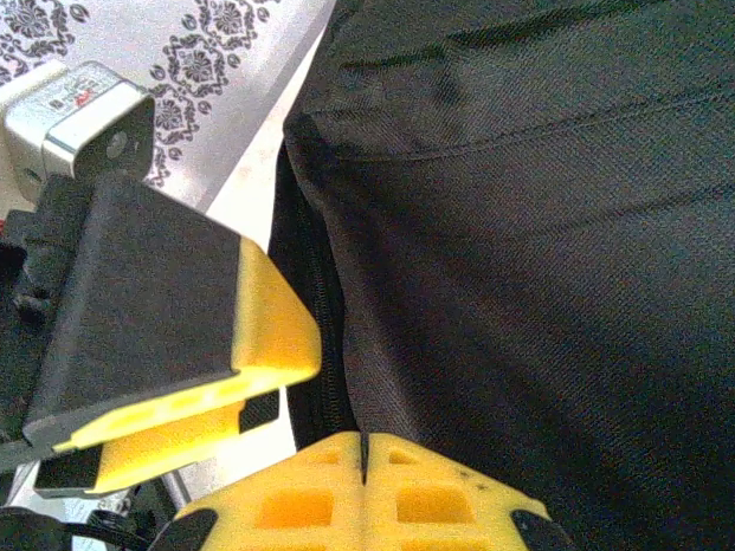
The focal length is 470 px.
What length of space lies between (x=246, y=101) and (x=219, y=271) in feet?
1.565

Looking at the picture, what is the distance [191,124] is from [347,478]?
51.0 centimetres

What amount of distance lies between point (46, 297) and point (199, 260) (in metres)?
0.030

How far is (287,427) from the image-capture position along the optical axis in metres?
0.310

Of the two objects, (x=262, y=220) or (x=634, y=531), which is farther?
(x=262, y=220)

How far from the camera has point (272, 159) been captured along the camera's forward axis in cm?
45.5

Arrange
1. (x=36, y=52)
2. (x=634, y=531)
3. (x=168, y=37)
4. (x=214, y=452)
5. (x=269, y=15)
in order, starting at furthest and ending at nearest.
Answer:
1. (x=269, y=15)
2. (x=168, y=37)
3. (x=36, y=52)
4. (x=214, y=452)
5. (x=634, y=531)

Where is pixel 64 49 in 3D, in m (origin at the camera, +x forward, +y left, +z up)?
(0.415, 0.272, 0.204)

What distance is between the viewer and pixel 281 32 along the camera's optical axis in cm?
52.1

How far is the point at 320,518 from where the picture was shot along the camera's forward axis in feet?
0.233

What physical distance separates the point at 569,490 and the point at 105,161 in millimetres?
178

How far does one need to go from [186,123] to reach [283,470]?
1.647ft

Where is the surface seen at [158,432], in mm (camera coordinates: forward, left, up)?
(152, 69, -52)

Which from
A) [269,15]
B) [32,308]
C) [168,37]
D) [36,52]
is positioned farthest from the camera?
[269,15]

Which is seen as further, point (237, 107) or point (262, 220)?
point (237, 107)

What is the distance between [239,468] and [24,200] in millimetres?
232

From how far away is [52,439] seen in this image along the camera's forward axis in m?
0.084

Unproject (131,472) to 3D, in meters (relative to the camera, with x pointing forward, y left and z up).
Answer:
(0.143, 0.074, -0.062)

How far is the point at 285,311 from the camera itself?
11.9 centimetres

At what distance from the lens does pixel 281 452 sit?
0.302 metres

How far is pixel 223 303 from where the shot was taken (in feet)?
0.336

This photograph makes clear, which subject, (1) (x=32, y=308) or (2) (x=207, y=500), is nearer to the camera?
(2) (x=207, y=500)

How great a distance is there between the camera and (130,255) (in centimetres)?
9.7
